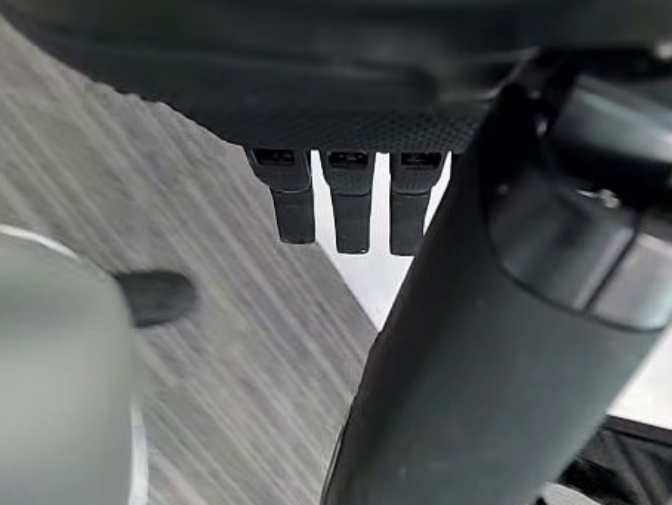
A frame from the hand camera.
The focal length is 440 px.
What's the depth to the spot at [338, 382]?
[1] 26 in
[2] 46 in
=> [1]
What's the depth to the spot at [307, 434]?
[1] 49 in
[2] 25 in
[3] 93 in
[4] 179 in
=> [2]
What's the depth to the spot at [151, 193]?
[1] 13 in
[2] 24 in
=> [2]
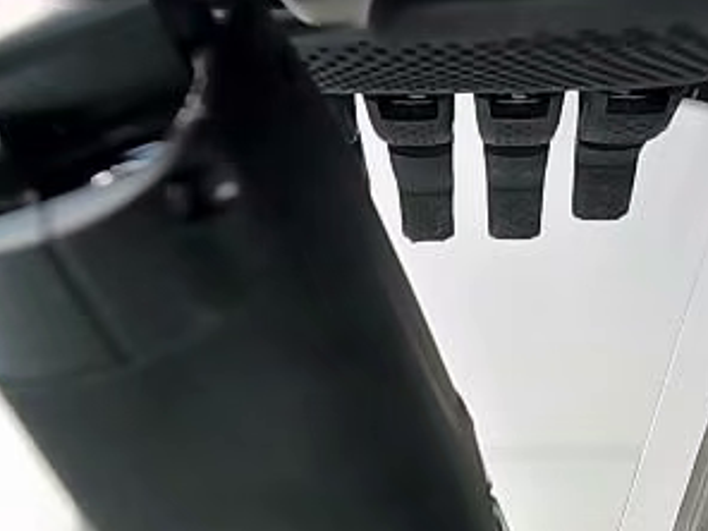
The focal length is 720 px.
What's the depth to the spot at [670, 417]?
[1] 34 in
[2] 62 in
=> [1]
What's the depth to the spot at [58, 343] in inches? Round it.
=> 2 in.
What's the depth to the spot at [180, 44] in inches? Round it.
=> 2 in.
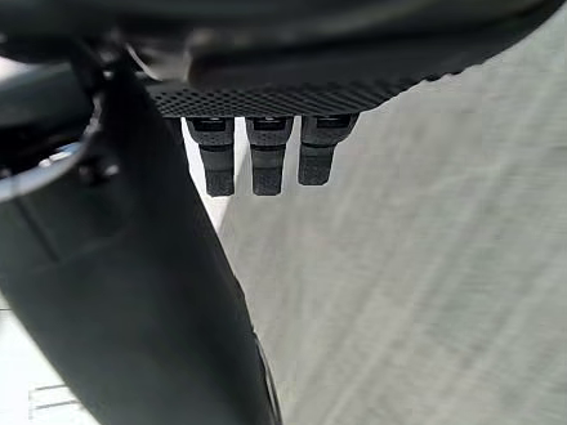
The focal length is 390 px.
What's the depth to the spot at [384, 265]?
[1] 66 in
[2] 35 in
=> [2]
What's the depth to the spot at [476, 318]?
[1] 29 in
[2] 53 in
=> [1]
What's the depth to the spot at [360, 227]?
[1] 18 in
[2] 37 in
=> [2]
